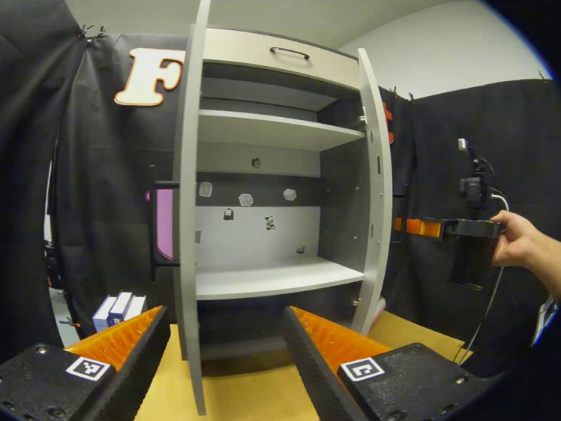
Q1. What's the length of the vector from the point at (278, 201) to the point at (382, 55) (millimeters)? Format: JSON
A1. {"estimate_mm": 1873}

Q2. Can you tell how far the point at (278, 201) is from the camera (millimeters)? Format: JSON
A2. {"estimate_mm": 799}

Q3. Find the distance between the point at (220, 231) and the camera. [millimeters] Format: JSON
A3. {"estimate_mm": 718}

Q4. depth from camera for the point at (250, 368)
[millimeters] Format: JSON
A4. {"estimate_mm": 572}

Q5. Please report the distance between the lens and the point at (370, 276). [millimeters] Format: JSON
A5. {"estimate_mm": 589}

Q6. Tell me the distance between the point at (370, 276) and the point at (274, 374). [millimeters] Format: JSON
A6. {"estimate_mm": 418}

